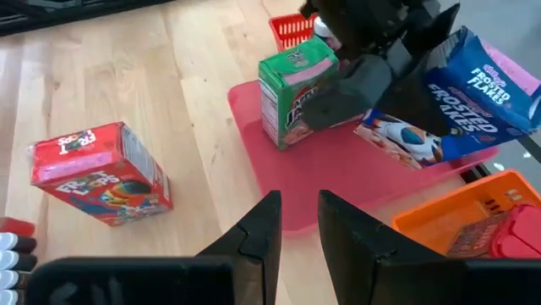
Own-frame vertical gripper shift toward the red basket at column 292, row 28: Up.
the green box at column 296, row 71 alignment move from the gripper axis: 1.3 cm to the right; 3.6 cm up.
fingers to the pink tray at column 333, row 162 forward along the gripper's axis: 22.9 cm.
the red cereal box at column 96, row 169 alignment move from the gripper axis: 15.0 cm to the left; 3.2 cm down.
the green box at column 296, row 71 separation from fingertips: 18.5 cm.
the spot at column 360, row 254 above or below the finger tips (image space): Below.
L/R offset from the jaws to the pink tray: 6.7 cm to the right.
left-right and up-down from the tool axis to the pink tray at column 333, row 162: 6.7 cm to the right; 7.8 cm down.
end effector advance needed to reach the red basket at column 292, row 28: 36.4 cm.
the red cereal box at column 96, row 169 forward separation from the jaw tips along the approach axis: 10.2 cm.
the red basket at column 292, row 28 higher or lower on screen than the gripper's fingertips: Higher.
